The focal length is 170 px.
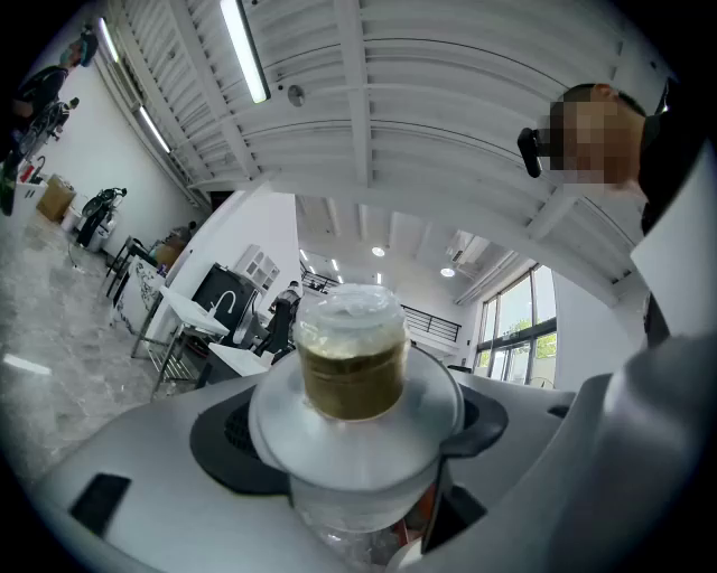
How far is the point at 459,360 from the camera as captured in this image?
537.0cm

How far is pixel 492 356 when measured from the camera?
158.53 inches

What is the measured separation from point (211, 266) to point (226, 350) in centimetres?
158.3

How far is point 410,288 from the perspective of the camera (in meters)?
7.495

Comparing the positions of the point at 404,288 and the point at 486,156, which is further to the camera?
the point at 404,288

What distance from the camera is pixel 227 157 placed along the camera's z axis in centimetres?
206.6

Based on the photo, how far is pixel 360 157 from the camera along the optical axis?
1407 mm

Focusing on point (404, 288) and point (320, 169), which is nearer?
point (320, 169)

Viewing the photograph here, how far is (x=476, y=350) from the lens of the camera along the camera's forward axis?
497.9 cm

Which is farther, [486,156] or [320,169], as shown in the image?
[320,169]

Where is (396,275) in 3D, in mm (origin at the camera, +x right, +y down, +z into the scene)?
(1896, -549, 7853)

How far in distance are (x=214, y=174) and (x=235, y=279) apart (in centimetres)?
290.2

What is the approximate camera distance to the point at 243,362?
2.897 ft

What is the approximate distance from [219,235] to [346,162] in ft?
6.015

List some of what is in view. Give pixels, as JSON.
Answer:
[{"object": "clear bottle", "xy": [348, 368]}]

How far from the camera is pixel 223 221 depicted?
175.5cm

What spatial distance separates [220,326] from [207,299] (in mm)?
619

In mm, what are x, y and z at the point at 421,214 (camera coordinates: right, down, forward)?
(683, -761, 1612)
